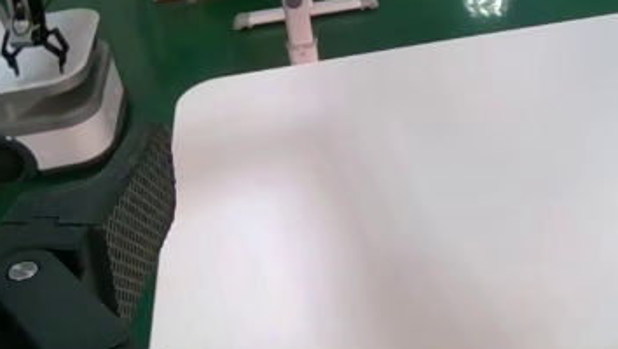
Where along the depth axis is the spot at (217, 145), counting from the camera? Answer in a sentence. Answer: The spot at (217, 145) lies at roughly 0.750 m from the camera.
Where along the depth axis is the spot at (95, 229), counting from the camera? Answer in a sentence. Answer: The spot at (95, 229) lies at roughly 0.114 m from the camera.
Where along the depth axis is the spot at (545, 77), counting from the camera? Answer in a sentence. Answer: The spot at (545, 77) lies at roughly 0.792 m from the camera.
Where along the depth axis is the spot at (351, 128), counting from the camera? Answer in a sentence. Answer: The spot at (351, 128) lies at roughly 0.751 m from the camera.
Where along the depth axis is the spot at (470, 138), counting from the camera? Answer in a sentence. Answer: The spot at (470, 138) lies at roughly 0.722 m from the camera.
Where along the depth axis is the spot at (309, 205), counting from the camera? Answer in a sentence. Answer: The spot at (309, 205) lies at roughly 0.669 m from the camera.
